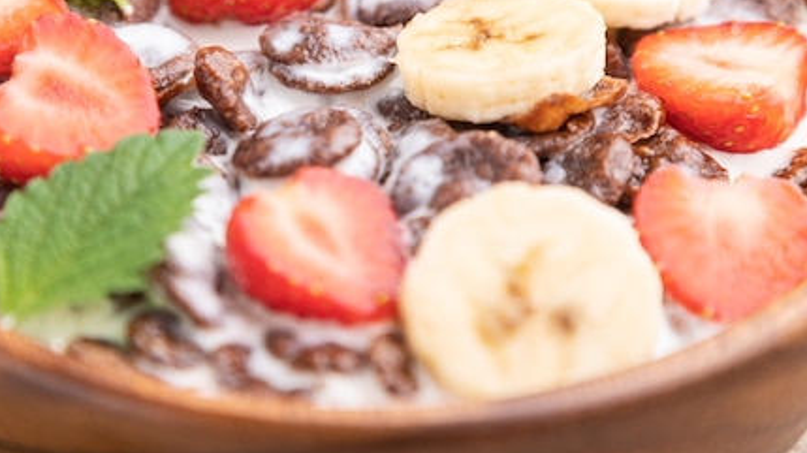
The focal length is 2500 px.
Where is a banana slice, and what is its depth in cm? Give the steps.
Position in the image: (529, 292)
Opposite edges: (401, 305), (659, 279)
Span in pixels = sqrt((659 - 401)^2 + (305 - 279)^2) = 259 px
Physical span: about 3.0 cm
Distance from the camera = focal length * physical span / span in pixels = 2500 * 3.0 / 259 = 29.0 cm
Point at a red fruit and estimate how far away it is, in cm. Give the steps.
Position in the image: (728, 81)
Opposite edges: (631, 66), (806, 93)
Span in pixels = sqrt((806 - 631)^2 + (93 - 66)^2) = 177 px
Physical span: about 2.4 cm
Distance from the camera = focal length * physical span / span in pixels = 2500 * 2.4 / 177 = 33.9 cm
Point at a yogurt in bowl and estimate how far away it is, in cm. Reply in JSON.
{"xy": [414, 149], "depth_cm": 32.0}
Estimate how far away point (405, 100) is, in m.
0.332
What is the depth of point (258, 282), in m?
0.298
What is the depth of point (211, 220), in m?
0.309
